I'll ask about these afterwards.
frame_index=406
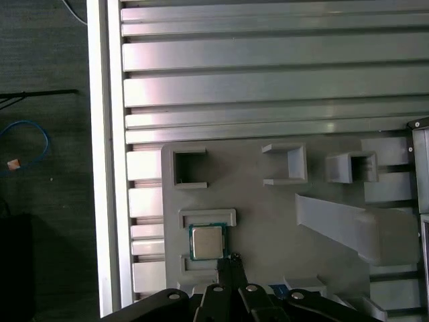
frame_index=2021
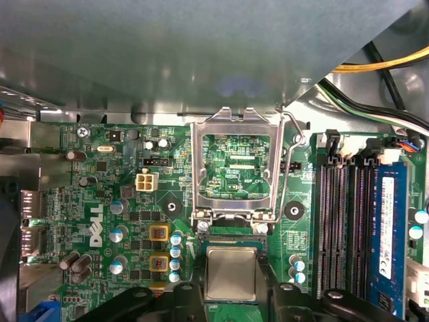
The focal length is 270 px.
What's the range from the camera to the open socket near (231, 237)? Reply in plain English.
The depth is 16.1 cm.

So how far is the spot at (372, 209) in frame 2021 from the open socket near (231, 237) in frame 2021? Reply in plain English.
Around 8.5 cm, point to point.

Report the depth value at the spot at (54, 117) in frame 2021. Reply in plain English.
About 17.0 cm from the camera.

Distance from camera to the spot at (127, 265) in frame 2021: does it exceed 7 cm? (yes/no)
Yes.

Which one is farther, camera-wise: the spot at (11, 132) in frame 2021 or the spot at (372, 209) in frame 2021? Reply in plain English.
I'd go with the spot at (372, 209) in frame 2021.

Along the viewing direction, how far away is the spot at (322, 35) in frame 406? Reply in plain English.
The depth is 29.9 cm.

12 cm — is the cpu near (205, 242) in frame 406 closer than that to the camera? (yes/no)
No.

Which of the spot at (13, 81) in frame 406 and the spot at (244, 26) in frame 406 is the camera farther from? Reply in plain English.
The spot at (13, 81) in frame 406 is the farther one.

